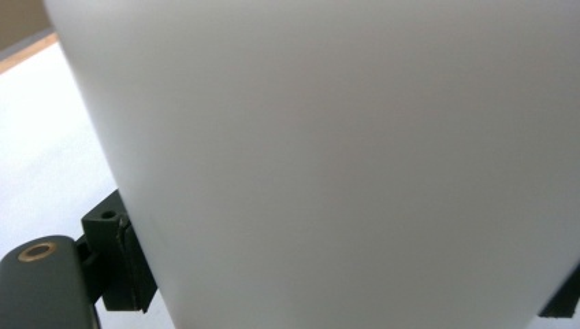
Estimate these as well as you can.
Tell me by how much pixel <26, 126> is farther from the camera than pixel <100, 167>.
A. 1.6in B. 0.7in

A. 1.6in

Pixel <44, 51> vs pixel <89, 255>, which is nearer the lens?
A. pixel <89, 255> B. pixel <44, 51>

A. pixel <89, 255>

Where along the depth axis is pixel <84, 113>, counting from the camera?
A. 6.2in B. 10.0in C. 3.8in D. 2.4in

B. 10.0in

